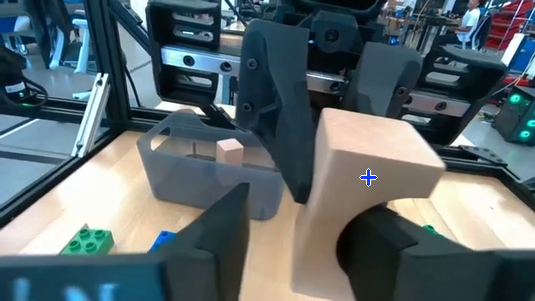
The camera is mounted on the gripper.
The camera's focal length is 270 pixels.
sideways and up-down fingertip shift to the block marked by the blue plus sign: 1.8 cm right, then 2.2 cm up
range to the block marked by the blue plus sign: 7.6 cm
